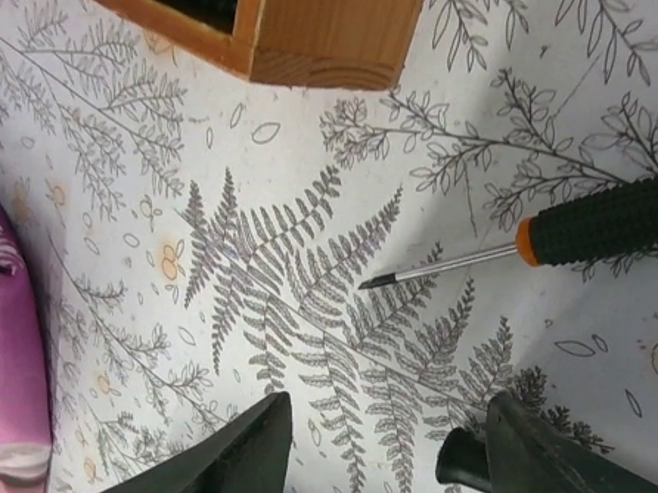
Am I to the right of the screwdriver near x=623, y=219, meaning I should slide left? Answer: no
